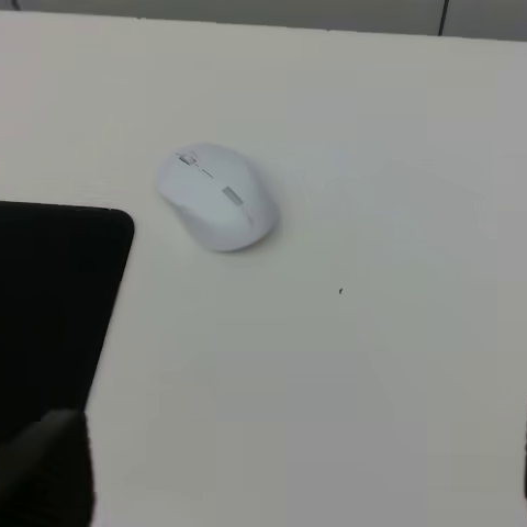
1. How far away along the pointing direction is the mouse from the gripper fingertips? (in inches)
12.7 in
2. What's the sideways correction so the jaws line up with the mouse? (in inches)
1.8 in to the left
